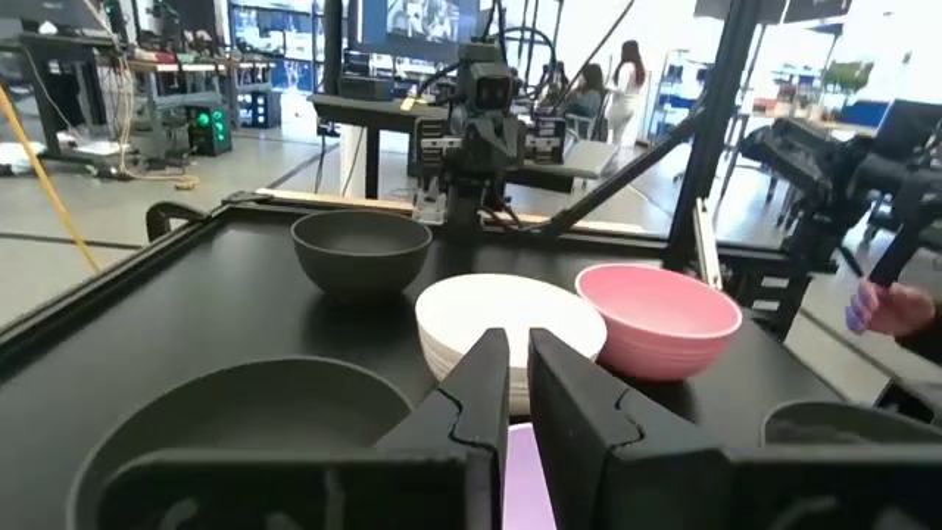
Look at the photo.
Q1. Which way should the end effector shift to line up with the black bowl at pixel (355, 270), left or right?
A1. left

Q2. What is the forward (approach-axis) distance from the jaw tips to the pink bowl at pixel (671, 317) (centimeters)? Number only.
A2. 35.5

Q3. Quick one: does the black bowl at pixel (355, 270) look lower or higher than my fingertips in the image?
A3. higher

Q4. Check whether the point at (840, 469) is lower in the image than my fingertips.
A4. yes

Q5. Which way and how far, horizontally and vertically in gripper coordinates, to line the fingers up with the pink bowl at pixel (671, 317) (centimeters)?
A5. 19.5 to the right, 16.1 down

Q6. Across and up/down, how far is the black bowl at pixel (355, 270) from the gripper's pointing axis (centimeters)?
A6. 12.8 to the left, 10.5 down

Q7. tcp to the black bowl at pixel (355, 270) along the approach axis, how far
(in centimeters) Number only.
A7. 34.2

